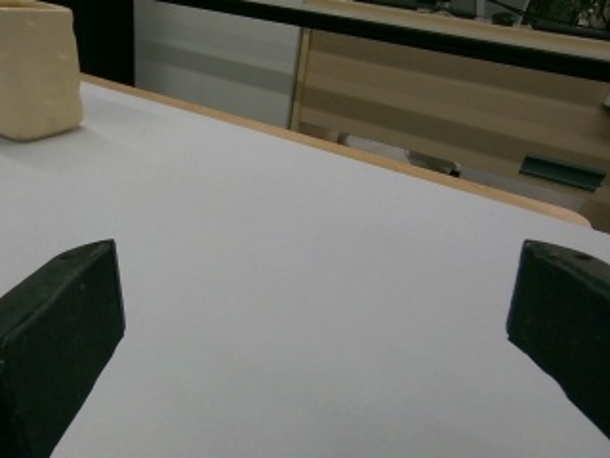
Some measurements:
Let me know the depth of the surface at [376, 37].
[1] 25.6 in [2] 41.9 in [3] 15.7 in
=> [2]
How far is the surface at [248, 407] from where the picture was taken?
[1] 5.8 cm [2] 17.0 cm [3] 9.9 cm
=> [2]
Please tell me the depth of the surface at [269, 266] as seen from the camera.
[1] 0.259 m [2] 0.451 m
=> [1]
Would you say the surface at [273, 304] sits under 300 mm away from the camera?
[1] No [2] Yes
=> [2]
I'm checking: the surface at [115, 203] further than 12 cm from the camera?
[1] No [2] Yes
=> [2]
